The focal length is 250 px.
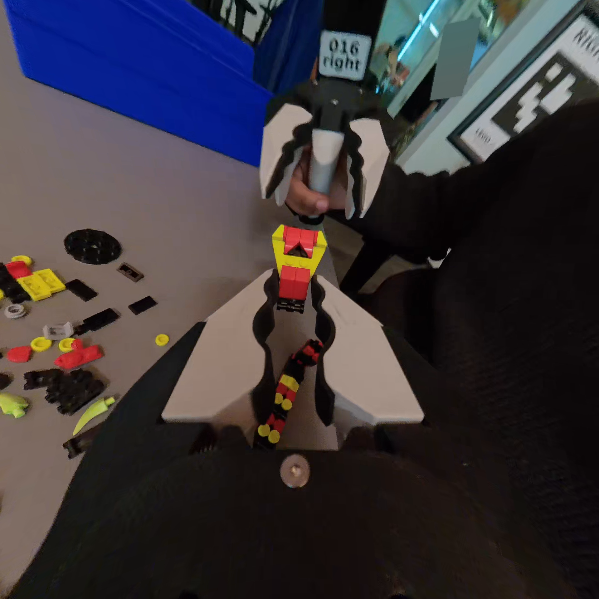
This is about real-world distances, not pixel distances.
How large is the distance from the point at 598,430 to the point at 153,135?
1.574 feet

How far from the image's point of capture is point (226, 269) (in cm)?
24.4

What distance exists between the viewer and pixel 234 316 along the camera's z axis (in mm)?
99

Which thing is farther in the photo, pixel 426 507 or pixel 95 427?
pixel 95 427

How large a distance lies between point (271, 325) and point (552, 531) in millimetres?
213

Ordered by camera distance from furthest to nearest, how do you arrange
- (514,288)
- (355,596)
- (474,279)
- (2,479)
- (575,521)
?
(474,279), (514,288), (575,521), (2,479), (355,596)

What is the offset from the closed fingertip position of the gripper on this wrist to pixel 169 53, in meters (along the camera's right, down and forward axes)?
(-0.135, -0.242, 0.109)

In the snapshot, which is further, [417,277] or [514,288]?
[417,277]

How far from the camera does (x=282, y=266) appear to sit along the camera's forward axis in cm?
13.9

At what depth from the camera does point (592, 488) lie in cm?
14.5

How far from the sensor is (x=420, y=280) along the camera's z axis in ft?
1.078

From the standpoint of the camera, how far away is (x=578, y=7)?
513 millimetres

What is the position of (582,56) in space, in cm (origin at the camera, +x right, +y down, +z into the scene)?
(60.2, -51.7, 53.5)

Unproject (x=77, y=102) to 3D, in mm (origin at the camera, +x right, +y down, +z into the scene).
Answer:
(-238, -211, 269)

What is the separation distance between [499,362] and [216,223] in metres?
0.295

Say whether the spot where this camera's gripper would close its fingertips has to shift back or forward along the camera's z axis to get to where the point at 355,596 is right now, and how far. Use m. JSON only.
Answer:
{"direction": "back", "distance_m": 0.116}

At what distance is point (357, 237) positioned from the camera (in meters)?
2.156

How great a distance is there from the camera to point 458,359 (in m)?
0.215

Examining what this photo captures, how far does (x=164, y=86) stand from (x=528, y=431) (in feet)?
1.544

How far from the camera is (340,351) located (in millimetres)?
83

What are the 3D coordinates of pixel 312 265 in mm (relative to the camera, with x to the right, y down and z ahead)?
(7, -19, 142)

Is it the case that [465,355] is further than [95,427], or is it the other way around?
[465,355]

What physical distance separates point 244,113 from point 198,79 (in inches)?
2.46

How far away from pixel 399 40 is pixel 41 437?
19.403 feet

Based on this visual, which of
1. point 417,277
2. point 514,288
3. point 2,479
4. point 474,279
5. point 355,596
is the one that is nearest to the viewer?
point 355,596

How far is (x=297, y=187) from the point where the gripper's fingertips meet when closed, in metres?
0.131

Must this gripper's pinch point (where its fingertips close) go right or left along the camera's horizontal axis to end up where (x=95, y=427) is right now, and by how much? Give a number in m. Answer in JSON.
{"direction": "left", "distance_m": 0.104}
